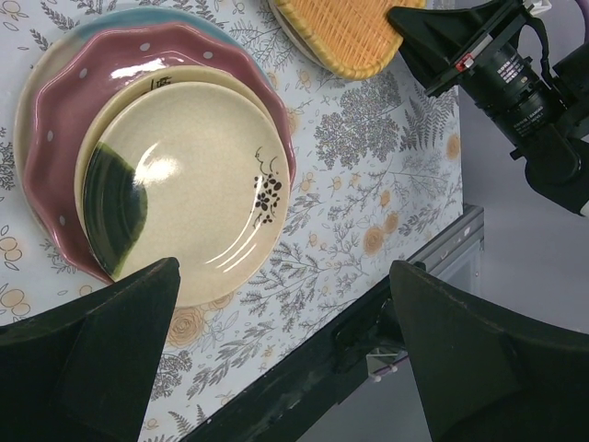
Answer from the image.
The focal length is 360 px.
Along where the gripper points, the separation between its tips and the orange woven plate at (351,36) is 28 centimetres.
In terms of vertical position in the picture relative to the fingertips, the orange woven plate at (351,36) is further up.
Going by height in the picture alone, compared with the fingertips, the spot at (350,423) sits lower.
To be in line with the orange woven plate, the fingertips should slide 6 centimetres to the right.
